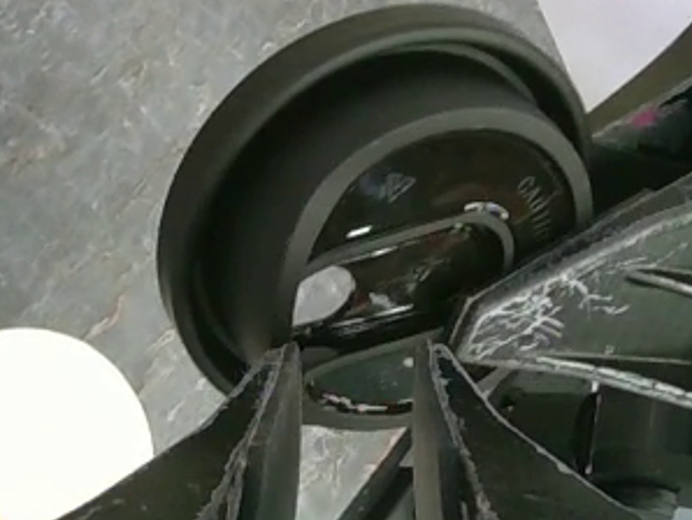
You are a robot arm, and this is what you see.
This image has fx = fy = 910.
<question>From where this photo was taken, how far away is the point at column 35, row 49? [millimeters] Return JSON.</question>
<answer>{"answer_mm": 399}</answer>
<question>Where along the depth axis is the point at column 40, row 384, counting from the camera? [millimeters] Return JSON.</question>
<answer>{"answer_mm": 286}</answer>
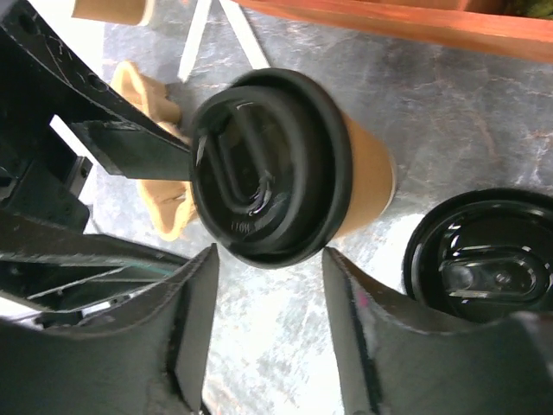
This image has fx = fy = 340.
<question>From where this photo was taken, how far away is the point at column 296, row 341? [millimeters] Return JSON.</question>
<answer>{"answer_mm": 293}</answer>
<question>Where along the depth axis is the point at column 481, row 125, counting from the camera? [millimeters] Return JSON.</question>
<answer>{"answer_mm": 173}</answer>
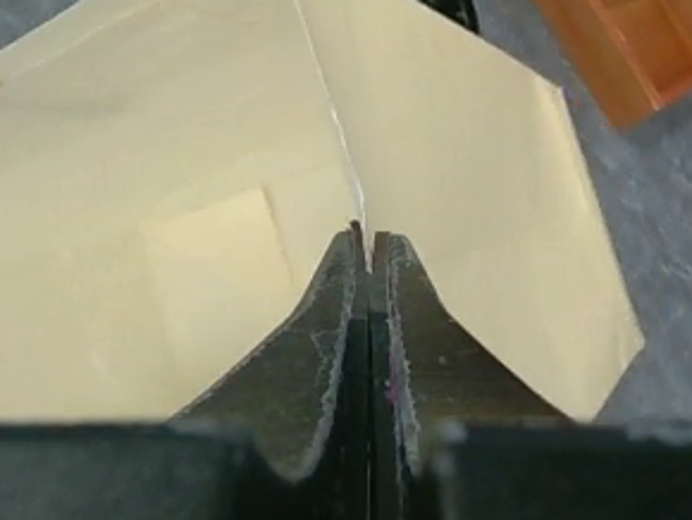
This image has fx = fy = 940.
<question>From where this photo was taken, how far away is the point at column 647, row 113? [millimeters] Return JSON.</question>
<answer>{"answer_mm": 532}</answer>
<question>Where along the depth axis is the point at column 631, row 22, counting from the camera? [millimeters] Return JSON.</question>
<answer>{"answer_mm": 582}</answer>
